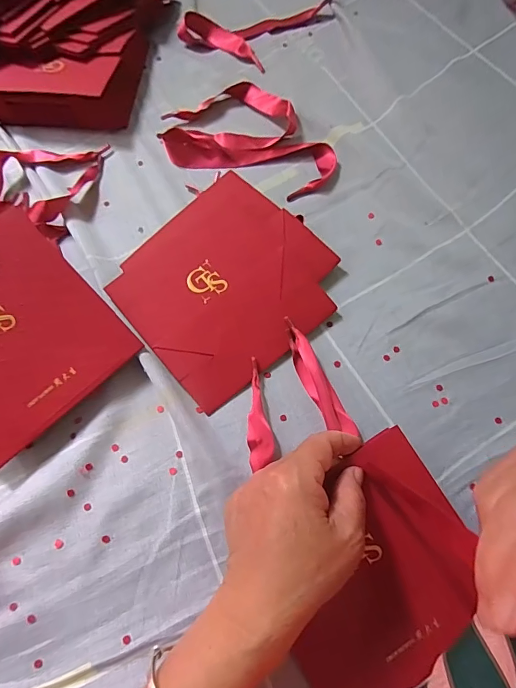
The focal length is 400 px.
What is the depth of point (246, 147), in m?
0.395
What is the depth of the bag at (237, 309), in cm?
33.4
